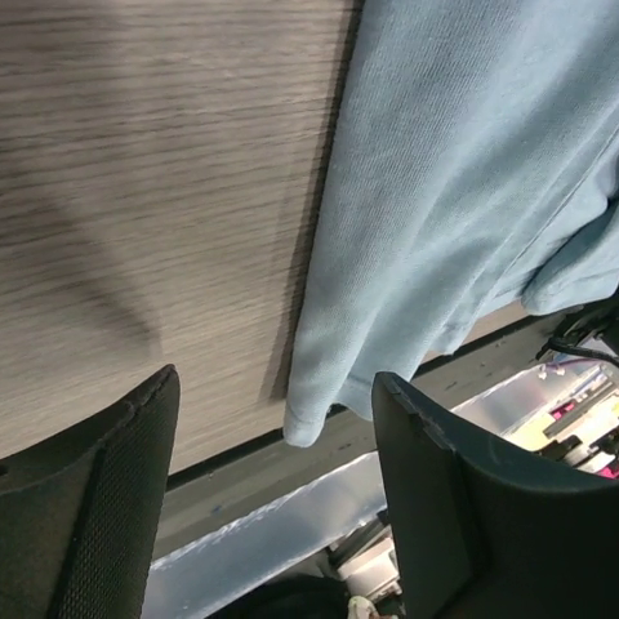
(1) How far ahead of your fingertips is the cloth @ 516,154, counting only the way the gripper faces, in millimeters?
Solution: 51 millimeters or so.
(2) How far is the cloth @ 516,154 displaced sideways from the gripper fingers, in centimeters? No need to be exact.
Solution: 7 centimeters to the right to line up with the cloth @ 516,154.
